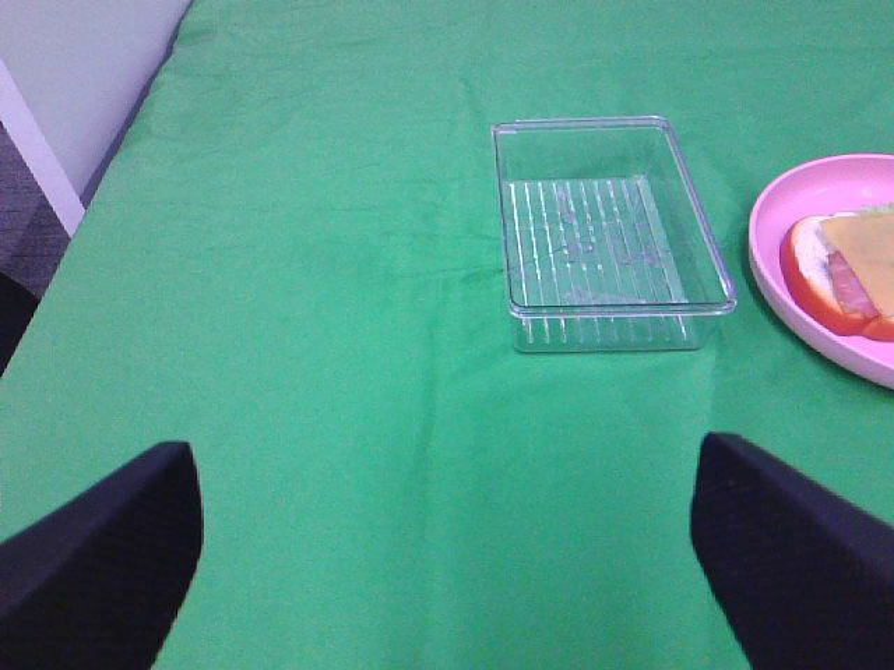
In the direction the gripper is pointing, how far off is the cheese, in m? 0.342 metres
Which way to the cheese from the tool tip, left or right? right
